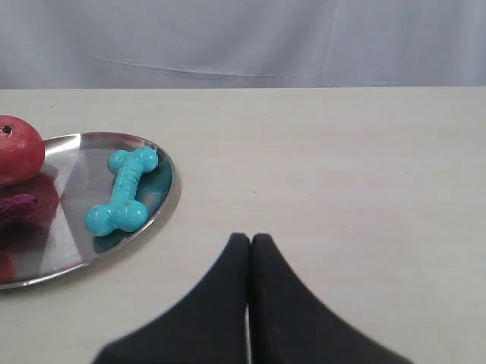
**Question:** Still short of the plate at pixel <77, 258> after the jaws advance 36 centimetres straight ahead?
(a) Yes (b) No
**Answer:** b

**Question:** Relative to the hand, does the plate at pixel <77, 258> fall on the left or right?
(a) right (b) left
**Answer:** b

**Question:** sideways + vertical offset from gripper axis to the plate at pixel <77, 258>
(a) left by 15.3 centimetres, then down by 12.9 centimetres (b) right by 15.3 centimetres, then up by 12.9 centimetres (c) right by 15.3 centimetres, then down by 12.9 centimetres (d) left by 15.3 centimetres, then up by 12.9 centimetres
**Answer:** a

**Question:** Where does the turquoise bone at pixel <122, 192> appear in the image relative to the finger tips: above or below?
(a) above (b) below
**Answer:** a

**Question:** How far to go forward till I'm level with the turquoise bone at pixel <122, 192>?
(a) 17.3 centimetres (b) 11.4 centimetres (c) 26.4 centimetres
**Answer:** c

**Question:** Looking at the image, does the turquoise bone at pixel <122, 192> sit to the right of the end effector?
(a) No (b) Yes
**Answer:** a

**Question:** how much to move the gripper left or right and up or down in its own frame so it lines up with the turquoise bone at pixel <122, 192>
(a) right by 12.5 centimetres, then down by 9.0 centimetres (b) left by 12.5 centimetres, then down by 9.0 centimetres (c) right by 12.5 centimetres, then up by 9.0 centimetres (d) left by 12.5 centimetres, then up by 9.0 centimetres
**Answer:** b

